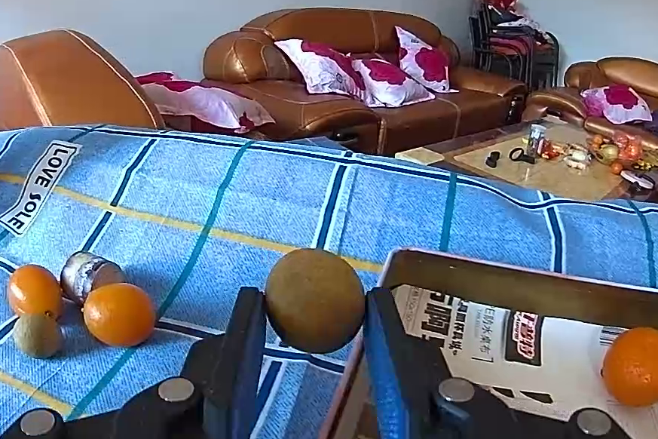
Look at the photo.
1. In this image, is the small brown-green round fruit located at x=314, y=293 narrower than 60 millimeters? Answer yes or no.
yes
2. How far is the small brown-green round fruit located at x=314, y=293 from me, looking through this camera (millimetres)? Reply in plain English.
The scene depth at the small brown-green round fruit located at x=314, y=293 is 109 millimeters.
